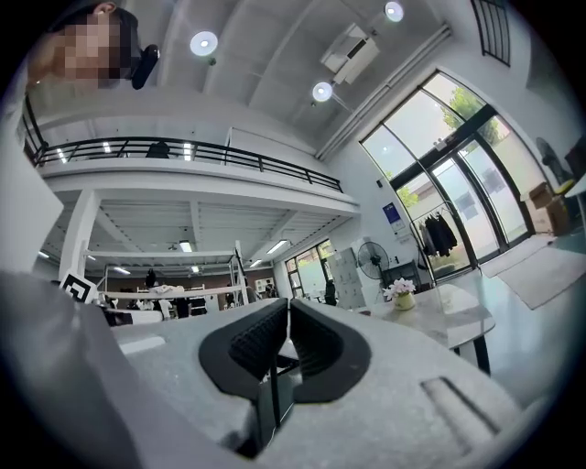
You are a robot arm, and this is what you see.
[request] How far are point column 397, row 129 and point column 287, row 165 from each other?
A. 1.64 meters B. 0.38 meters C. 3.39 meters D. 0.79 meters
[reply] C.
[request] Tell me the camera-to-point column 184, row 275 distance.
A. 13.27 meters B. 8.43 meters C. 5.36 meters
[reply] C.
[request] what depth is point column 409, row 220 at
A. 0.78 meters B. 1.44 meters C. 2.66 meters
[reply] C.
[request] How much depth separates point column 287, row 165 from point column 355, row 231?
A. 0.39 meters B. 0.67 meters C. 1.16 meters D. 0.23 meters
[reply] B.
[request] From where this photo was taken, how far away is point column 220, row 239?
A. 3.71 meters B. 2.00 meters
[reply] A.
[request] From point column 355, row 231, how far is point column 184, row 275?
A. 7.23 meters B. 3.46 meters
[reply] A.
